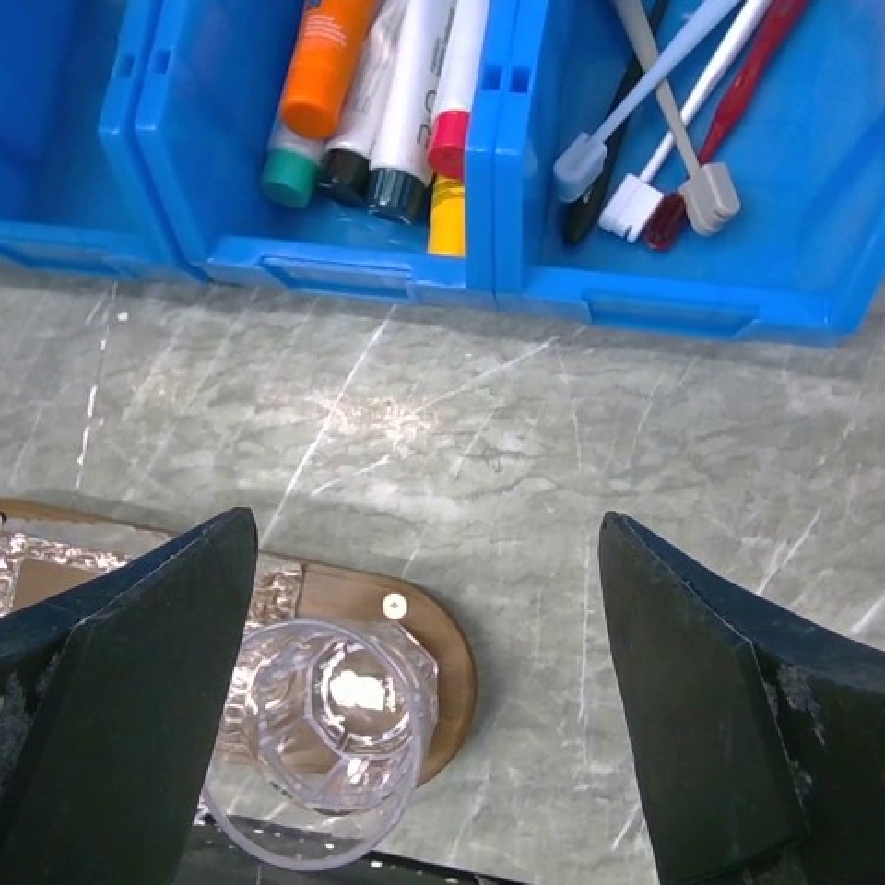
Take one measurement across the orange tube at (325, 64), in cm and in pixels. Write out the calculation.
Real size ~ 3.0 cm
Endpoints: (293, 54), (353, 73)
Size in pixels = sqrt((353 - 293)**2 + (73 - 54)**2) = 63 px
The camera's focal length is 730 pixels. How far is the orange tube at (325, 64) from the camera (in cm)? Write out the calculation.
Distance = focal length * real size / size in pixels = 730 * 3.0 / 63 = 34.8 cm
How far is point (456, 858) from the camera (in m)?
0.35
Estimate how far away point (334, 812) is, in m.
0.28
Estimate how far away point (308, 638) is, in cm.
30.1
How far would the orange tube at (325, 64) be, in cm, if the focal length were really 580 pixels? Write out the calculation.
Distance = focal length * real size / size in pixels = 580 * 3.0 / 63 = 27.6 cm
